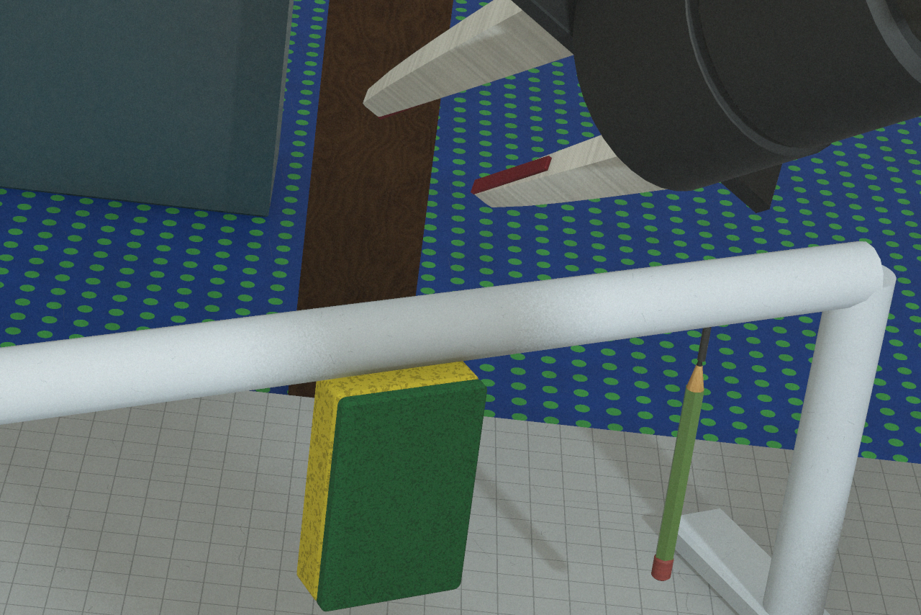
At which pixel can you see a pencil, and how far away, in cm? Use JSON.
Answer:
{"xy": [678, 475], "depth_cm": 104.7}

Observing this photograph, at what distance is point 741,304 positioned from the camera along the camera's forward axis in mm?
1006

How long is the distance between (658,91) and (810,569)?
17.93 inches

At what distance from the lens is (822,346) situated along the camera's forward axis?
1054 mm

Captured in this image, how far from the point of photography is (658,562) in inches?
41.94

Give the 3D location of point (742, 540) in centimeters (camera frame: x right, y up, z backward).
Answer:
(12.3, -10.1, -116.1)

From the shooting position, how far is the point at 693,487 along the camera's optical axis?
1220mm

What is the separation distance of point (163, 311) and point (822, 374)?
2294 millimetres

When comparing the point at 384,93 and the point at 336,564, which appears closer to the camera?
the point at 384,93

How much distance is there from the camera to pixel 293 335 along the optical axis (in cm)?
92.1

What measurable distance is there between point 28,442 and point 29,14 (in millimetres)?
2322

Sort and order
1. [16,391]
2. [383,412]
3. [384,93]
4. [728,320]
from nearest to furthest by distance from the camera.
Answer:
[384,93], [16,391], [383,412], [728,320]

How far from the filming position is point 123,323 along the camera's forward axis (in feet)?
10.673

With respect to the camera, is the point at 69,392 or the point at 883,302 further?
the point at 883,302

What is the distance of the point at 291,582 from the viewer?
3.642 feet

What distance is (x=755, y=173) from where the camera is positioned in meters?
0.737

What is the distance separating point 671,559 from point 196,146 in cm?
250.9

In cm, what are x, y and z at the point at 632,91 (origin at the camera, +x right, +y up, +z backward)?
(4.4, 5.5, -68.3)
